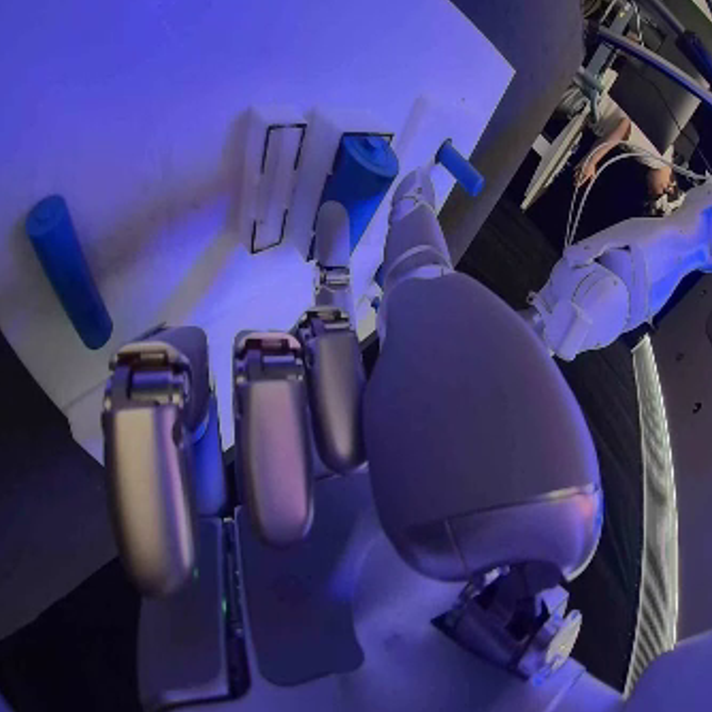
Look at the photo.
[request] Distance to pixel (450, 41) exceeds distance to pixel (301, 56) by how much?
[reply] Subtracting the depth of pixel (301, 56) from that of pixel (450, 41) gives 1.6 inches.
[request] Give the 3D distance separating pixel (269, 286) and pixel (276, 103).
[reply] The distance from pixel (269, 286) to pixel (276, 103) is 4.0 inches.
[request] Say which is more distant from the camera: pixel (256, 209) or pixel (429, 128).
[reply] Comparing pixel (429, 128) and pixel (256, 209), the more distant object is pixel (429, 128).
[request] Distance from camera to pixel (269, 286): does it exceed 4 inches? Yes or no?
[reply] yes
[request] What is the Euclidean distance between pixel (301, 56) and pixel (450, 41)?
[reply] Straight-line distance, pixel (301, 56) to pixel (450, 41): 4.3 inches.
